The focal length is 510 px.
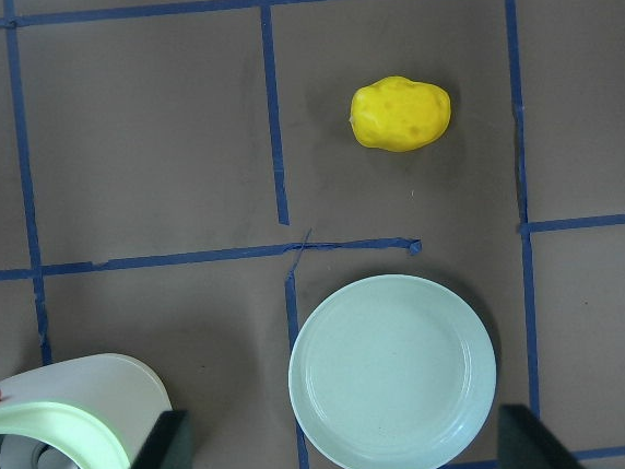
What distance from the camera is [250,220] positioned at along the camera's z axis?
524 millimetres

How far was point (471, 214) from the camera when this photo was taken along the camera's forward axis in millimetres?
532

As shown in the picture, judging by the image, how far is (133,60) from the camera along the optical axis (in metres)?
0.510

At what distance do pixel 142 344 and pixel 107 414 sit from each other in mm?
147

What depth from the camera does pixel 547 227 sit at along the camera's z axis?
0.536 meters

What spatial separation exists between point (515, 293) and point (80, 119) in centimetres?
48.4

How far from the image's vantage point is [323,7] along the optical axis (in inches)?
20.25

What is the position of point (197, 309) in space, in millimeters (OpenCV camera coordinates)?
(-120, 79, 527)

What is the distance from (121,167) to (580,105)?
477mm

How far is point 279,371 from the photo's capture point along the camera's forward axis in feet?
1.750

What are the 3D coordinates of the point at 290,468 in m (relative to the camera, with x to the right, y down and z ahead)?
(-0.024, 0.249, 0.540)

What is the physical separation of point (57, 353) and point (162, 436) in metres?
0.463

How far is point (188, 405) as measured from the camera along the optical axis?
532mm

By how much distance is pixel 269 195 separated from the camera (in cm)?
52.3

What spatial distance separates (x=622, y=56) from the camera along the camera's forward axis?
0.529 meters

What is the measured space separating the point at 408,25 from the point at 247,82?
0.173 meters

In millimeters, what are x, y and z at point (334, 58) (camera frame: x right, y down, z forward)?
(23, -179, 518)

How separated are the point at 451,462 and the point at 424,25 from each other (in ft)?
1.503
